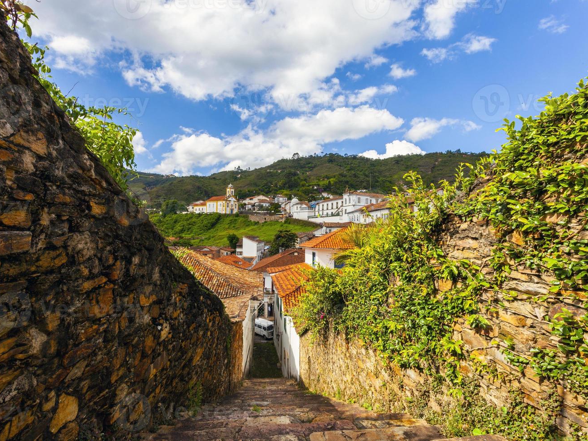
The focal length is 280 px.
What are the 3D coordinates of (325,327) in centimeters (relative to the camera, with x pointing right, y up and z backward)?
(81, -286, -754)

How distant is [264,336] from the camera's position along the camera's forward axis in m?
22.0

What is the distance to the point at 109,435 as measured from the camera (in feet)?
8.30

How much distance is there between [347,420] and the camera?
3695 millimetres

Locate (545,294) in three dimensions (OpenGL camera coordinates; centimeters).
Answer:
(217, -64, -253)

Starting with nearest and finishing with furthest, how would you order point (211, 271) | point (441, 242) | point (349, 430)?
point (349, 430) → point (441, 242) → point (211, 271)

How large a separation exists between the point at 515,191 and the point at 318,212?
69423 mm

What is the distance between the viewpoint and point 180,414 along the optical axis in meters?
3.89

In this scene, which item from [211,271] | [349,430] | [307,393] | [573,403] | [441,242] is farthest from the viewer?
[211,271]

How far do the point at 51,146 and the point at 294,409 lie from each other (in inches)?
214

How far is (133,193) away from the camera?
12.4ft

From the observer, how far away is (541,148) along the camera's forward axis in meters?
2.57

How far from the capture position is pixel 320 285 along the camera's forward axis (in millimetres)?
7067

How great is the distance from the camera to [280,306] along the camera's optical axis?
15473 millimetres

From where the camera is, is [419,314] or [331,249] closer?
[419,314]

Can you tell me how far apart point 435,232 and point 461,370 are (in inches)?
63.2

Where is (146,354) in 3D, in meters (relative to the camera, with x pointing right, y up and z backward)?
(-1.66, -1.51, -3.11)

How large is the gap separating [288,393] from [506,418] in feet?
21.1

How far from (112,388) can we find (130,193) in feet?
7.55

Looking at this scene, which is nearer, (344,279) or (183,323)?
(183,323)

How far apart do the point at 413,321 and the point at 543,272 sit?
1712 millimetres

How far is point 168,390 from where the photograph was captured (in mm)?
3712

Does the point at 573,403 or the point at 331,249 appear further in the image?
the point at 331,249
